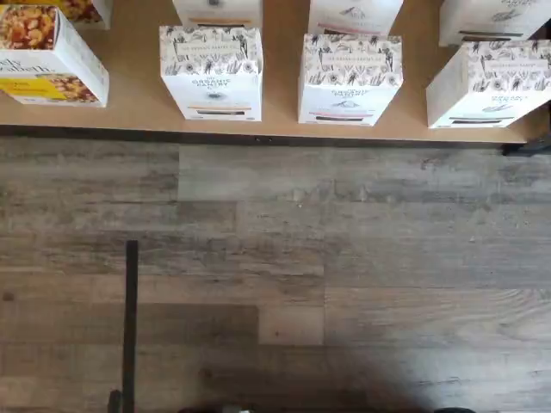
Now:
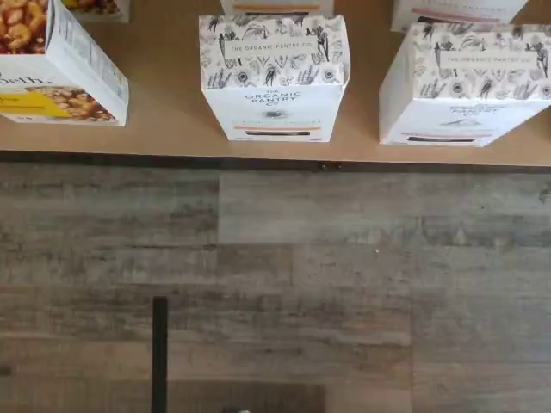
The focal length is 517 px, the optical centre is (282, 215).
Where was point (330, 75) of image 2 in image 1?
[249, 67]
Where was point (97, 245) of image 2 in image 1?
[83, 201]
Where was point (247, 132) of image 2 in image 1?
[197, 111]
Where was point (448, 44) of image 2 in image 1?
[328, 48]
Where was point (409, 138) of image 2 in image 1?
[316, 118]
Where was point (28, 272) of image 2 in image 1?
[28, 221]
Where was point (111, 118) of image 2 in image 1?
[95, 100]
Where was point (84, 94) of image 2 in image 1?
[77, 80]
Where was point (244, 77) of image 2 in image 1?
[190, 67]
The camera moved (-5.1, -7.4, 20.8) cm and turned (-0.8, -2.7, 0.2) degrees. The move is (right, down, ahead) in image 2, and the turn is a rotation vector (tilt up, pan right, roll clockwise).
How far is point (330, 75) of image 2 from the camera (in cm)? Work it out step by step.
Match in image 1: (249, 67)
Lens distortion: small
With the camera's turn undone = (249, 67) rotated by (0.8, 2.7, -0.2) degrees = (273, 60)
Parallax in x = 273 − 330 = -57 px
Pixels from centre = 273 − 282 = -9 px
Depth = (focal length × move right − pixels from centre × move ahead) / parallax = (517 × (-5.1) − (-9) × 20.8) / (-57) = (-2636.7 − (-187.2)) / (-57) = -2449.5 / (-57) = 43.0 cm
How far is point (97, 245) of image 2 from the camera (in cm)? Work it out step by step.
Match in image 1: (83, 201)
Lens distortion: small
With the camera's turn undone = (83, 201) rotated by (0.8, 2.7, -0.2) degrees = (110, 195)
Parallax in y = 195 − 245 = -50 px
Pixels from centre = 195 − 215 = -20 px
Depth = (focal length × move down − pixels from centre × move ahead) / parallax = (517 × (-7.4) − (-20) × 20.8) / (-50) = (-3825.8 − (-416)) / (-50) = -3409.8 / (-50) = 68.2 cm
